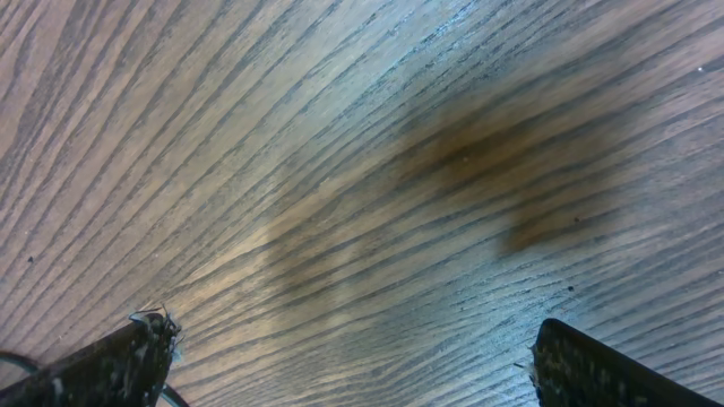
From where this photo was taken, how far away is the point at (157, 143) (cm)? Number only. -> 14.7
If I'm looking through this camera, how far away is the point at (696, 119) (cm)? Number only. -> 9.8
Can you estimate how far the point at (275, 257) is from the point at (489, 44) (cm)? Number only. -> 10.7
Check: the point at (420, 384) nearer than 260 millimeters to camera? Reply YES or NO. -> YES
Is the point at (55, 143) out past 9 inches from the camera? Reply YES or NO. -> NO
